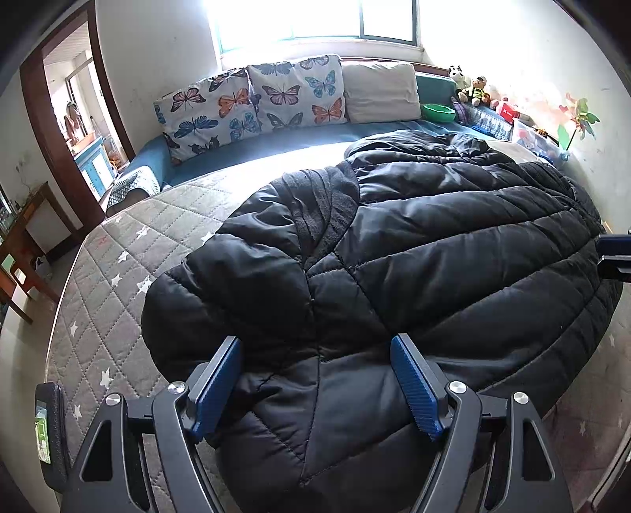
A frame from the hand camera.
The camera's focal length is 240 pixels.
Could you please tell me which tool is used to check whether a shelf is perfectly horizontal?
A spirit level
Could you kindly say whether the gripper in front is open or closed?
It is open.
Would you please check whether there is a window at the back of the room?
Yes, there is a window at the back of the room.
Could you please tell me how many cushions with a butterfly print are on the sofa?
There are two cushions with a butterfly print.
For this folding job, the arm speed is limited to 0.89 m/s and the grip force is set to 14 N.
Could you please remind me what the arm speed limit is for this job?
The arm speed is limited to 0.89 m/s.
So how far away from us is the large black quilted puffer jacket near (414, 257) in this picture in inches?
5 in.
